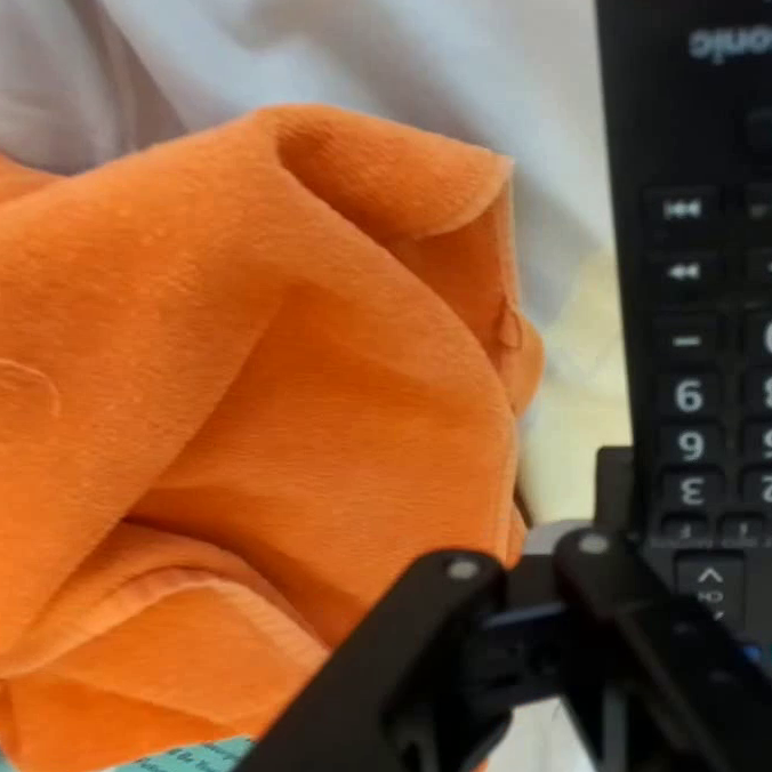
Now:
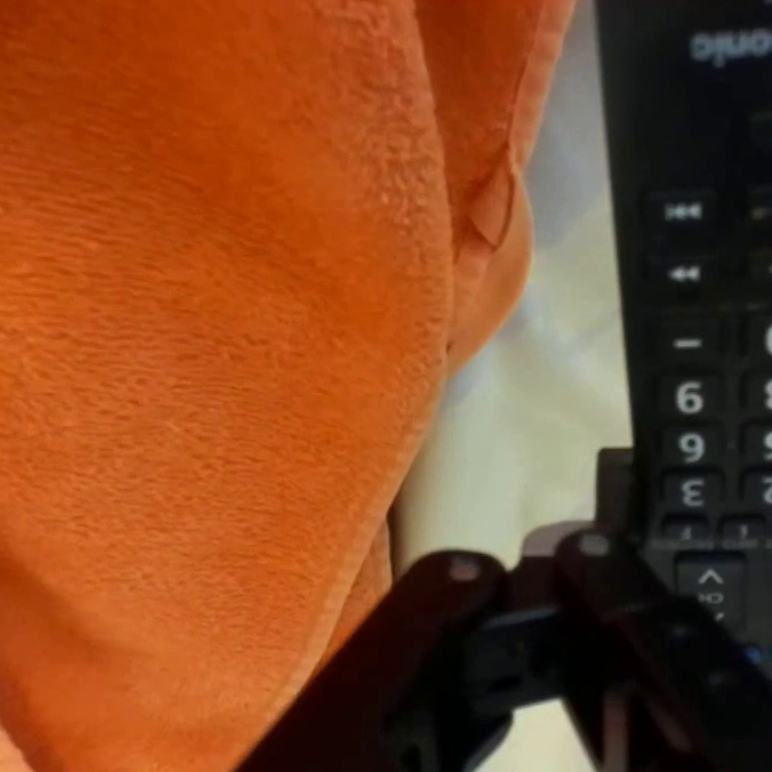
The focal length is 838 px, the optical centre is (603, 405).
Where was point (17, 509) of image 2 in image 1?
[326, 563]
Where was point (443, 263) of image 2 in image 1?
[491, 376]
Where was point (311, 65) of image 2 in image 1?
[392, 326]
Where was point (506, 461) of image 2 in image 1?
[577, 448]
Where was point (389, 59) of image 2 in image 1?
[427, 309]
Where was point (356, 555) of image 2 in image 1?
[504, 534]
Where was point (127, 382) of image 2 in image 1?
[357, 488]
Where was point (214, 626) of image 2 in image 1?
hidden
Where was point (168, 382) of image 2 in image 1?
[375, 481]
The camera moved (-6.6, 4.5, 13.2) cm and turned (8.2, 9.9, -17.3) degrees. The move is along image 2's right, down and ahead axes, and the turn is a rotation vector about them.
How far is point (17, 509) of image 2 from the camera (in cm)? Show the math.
In image 1: (326, 563)
Lens distortion: small
With the camera's turn undone = (326, 563) rotated by (-8.2, -9.9, 17.3) degrees = (84, 583)
Shift in y = 583 − 509 = 74 px
Pixels from centre = 583 − 405 = 178 px
Depth = (focal length × move down − pixels from centre × move ahead) / shift = (838 × 4.5 − 178 × 13.2) / 74 = (3771 − 2349.6) / 74 = 1421.4 / 74 = 19.2 cm
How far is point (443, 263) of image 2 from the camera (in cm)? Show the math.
In image 1: (491, 376)
Lens distortion: small
With the camera's turn undone = (491, 376) rotated by (-8.2, -9.9, 17.3) degrees = (336, 440)
Shift in y = 440 − 263 = 177 px
Pixels from centre = 440 − 405 = 35 px
Depth = (focal length × move down − pixels from centre × move ahead) / shift = (838 × 4.5 − 35 × 13.2) / 177 = (3771 − 462) / 177 = 3309 / 177 = 18.7 cm
